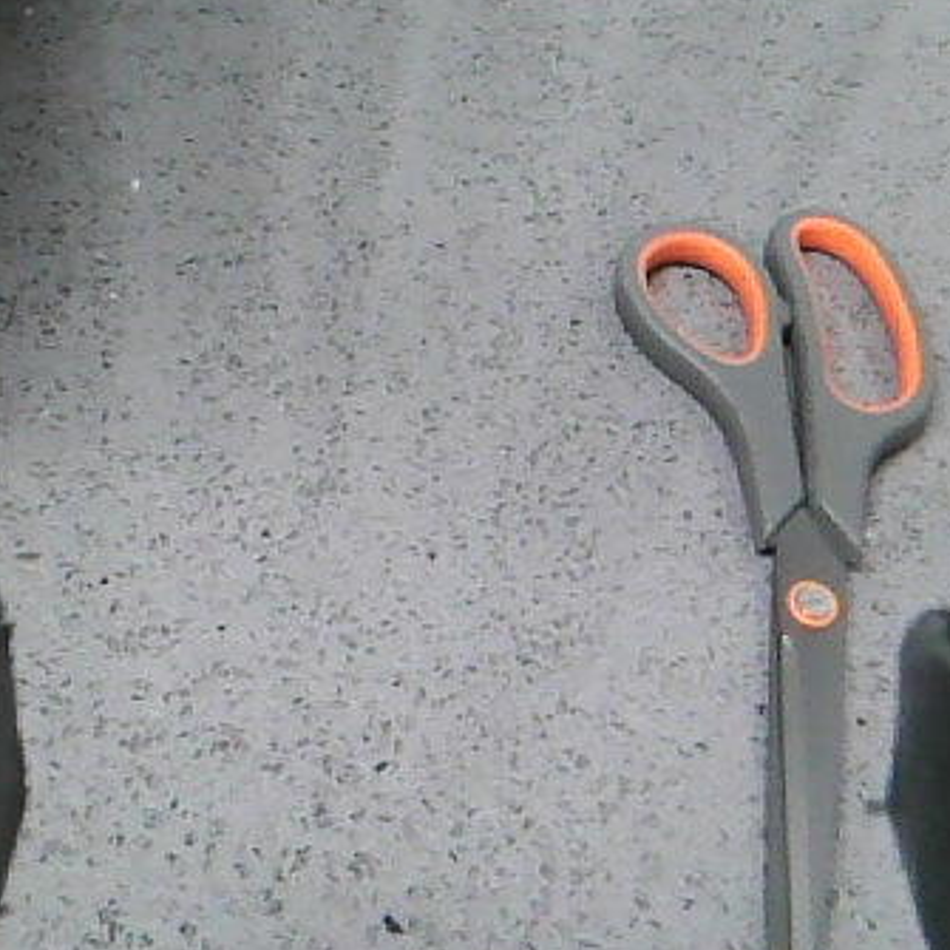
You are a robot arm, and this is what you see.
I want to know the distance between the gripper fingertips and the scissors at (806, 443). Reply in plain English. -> The straight-line distance between the gripper tips and the scissors at (806, 443) is 0.21m.
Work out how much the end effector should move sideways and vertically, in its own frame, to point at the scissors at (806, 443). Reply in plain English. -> To line the gripper up with the scissors at (806, 443) in its own frame, it should move 0.08m to the right and 0.07m down.
